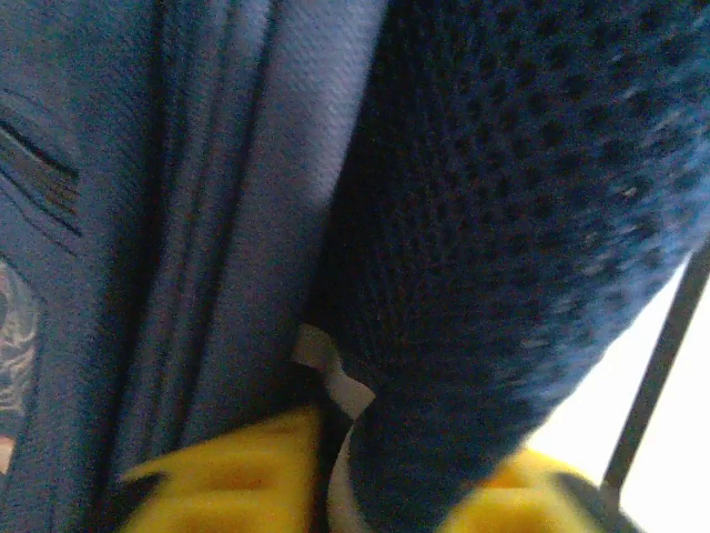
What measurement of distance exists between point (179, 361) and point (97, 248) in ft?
0.108

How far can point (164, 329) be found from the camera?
0.316 ft

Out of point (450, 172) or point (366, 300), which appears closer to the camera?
point (450, 172)

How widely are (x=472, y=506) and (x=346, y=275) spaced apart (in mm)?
57

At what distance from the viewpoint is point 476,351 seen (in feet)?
0.210

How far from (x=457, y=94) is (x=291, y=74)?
30 mm

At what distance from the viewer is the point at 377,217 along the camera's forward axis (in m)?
0.096

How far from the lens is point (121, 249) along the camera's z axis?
100 millimetres

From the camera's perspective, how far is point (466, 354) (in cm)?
6.5

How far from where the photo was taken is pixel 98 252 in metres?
0.100

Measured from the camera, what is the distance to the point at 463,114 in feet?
0.248

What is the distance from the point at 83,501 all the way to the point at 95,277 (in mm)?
61

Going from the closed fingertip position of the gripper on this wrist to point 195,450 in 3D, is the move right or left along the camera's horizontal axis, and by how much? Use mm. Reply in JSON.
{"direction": "left", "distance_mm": 27}

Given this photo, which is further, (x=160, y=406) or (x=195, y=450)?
(x=160, y=406)

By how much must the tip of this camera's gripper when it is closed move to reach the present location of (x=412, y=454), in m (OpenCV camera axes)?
(0.007, -0.007, -0.029)

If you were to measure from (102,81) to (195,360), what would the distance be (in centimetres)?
6.2

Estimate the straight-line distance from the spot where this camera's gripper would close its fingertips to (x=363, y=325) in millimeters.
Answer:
22

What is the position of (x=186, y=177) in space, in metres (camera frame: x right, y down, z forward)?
(-0.033, -0.018, 0.086)

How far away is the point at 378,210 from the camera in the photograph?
96 millimetres

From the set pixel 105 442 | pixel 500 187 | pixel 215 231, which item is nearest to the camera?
pixel 500 187

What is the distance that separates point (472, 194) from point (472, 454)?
4.0 centimetres

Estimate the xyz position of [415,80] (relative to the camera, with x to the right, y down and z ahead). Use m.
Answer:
(0.012, -0.037, 0.086)

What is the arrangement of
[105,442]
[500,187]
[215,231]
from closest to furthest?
[500,187], [215,231], [105,442]

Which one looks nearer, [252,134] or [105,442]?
[252,134]

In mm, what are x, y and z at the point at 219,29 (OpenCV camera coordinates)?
(-23, -41, 75)

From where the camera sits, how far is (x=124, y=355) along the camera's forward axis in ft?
0.354
